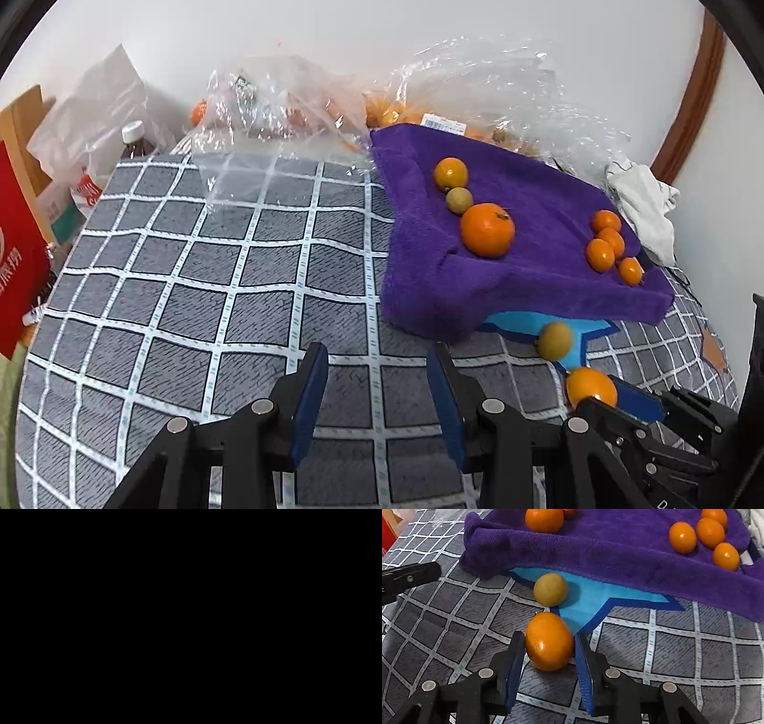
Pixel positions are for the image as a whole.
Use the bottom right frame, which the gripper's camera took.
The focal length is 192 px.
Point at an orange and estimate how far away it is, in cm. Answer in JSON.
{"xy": [549, 641], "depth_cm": 10.7}
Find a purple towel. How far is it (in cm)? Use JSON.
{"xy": [623, 538], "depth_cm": 19.0}
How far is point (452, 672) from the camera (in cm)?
12.3
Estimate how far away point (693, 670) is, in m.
0.100
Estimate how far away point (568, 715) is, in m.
0.100
